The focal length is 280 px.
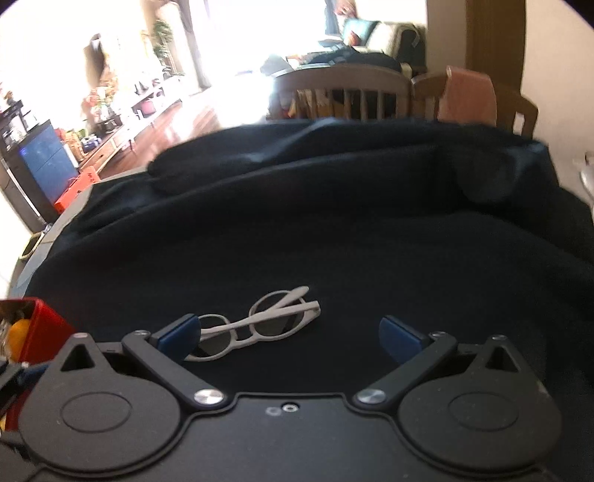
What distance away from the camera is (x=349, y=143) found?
0.28 meters

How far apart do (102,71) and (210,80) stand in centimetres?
191.9

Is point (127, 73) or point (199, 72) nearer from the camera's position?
point (127, 73)

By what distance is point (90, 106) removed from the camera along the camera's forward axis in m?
2.03

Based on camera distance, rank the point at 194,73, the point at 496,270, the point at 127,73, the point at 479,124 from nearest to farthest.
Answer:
the point at 496,270 → the point at 479,124 → the point at 127,73 → the point at 194,73

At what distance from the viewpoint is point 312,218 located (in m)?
0.26

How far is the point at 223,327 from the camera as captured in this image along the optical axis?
0.19 meters

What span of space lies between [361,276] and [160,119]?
3993 millimetres

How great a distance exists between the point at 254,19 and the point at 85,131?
290.9 centimetres

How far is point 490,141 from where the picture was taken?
0.747ft

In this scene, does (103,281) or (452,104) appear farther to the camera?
(452,104)

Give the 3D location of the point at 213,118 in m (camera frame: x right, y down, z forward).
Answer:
(-0.889, -1.535, 2.761)

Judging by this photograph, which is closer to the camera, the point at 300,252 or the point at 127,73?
the point at 300,252

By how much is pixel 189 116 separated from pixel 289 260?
3.48 metres

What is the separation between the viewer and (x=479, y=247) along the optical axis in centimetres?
21.1

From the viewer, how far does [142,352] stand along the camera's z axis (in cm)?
7.1

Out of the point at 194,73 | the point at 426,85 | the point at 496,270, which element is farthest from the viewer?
the point at 194,73

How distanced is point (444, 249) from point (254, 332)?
17.8cm

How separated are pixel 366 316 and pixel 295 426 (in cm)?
16.5

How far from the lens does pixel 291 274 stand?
0.24m

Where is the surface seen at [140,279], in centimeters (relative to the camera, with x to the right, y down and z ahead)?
(-16.0, 2.6, 26.1)

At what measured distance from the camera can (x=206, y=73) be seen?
3.51 meters

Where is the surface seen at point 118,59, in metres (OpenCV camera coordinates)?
(-2.056, -2.315, 2.176)
